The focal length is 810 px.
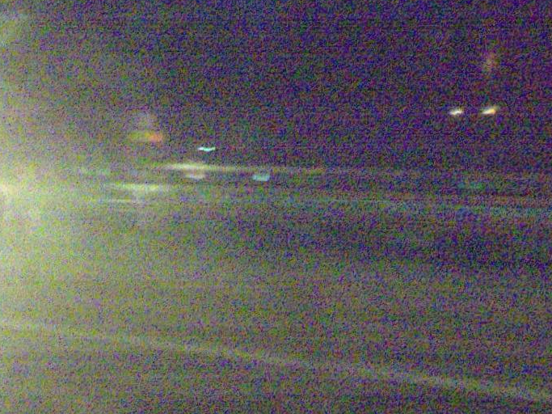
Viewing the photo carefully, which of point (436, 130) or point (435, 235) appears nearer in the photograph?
point (435, 235)

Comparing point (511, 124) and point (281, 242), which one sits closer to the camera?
point (281, 242)

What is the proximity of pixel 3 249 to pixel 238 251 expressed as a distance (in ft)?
12.9

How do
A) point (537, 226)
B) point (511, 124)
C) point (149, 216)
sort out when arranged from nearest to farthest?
1. point (537, 226)
2. point (149, 216)
3. point (511, 124)

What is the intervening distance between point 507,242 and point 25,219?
415 inches

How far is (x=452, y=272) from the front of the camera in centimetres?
1399

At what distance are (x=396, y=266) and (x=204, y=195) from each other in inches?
180

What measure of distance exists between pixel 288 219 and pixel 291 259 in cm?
214

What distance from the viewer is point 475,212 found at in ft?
45.7

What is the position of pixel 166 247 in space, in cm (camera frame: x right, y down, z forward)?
(-198, 70, 1447)

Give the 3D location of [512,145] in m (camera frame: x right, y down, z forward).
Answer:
(9.83, -2.57, 35.20)

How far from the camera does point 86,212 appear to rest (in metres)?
16.5

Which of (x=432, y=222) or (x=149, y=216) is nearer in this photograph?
(x=432, y=222)

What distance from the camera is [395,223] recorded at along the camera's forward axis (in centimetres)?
1438

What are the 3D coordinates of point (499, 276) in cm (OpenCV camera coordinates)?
(306, 90, 1183)

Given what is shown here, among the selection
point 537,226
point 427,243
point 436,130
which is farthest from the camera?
point 436,130

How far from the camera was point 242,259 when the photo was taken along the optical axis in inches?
503

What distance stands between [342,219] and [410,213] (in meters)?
1.21

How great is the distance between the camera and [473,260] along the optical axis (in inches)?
543

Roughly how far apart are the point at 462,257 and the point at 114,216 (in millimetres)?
6820

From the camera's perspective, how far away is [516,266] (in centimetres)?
1326

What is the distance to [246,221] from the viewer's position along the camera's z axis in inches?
600

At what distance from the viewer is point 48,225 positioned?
56.5 ft
